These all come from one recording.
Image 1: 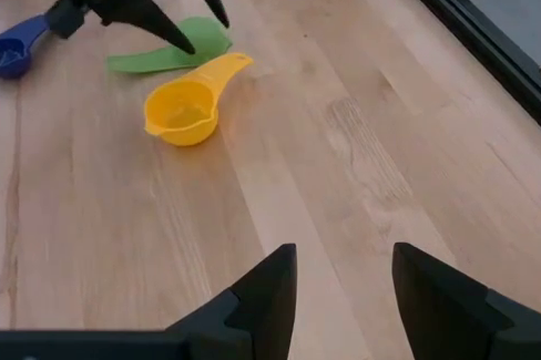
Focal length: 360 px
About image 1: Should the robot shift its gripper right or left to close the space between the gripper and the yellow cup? left
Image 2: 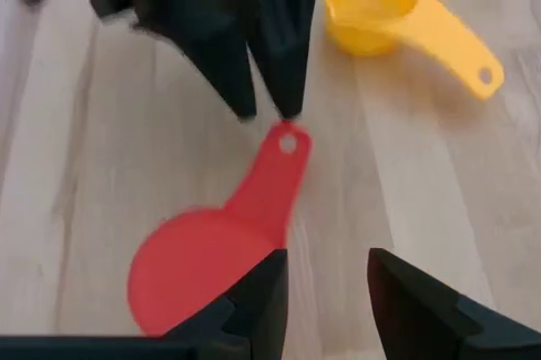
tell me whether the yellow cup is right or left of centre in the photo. right
